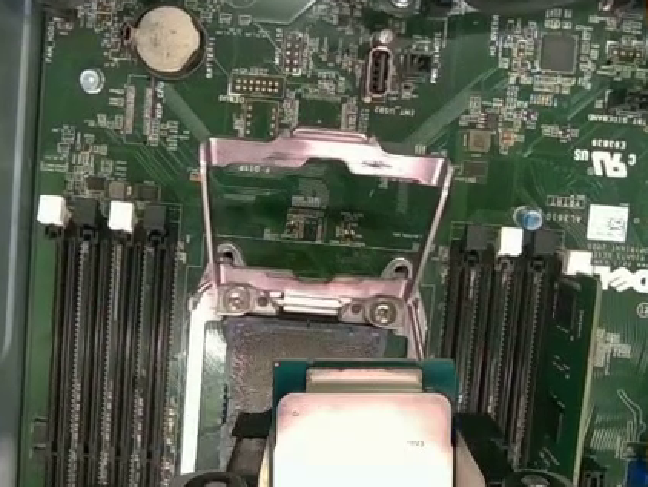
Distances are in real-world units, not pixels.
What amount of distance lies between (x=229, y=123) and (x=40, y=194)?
6.5cm

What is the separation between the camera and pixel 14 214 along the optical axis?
0.616 ft

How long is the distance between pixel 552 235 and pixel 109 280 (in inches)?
5.43

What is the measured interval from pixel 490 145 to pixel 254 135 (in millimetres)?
76

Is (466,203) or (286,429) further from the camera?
(466,203)

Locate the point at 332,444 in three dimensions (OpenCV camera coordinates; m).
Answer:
(0.002, 0.046, 0.144)

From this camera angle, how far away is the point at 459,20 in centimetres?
19.0

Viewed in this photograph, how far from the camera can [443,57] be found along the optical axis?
7.51 inches

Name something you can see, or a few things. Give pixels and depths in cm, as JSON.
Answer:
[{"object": "socket", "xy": [241, 364], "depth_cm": 20.0}]

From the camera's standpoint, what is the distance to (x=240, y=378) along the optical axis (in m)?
0.200

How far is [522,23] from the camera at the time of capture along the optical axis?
0.190 metres

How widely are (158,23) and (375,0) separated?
0.068 metres

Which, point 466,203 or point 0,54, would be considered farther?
point 466,203

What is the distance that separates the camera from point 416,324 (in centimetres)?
19.4

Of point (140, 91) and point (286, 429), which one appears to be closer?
point (286, 429)

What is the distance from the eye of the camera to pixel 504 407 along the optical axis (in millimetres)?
202

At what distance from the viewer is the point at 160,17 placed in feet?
0.597

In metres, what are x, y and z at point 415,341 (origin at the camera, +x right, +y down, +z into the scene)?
(0.029, 0.031, 0.192)
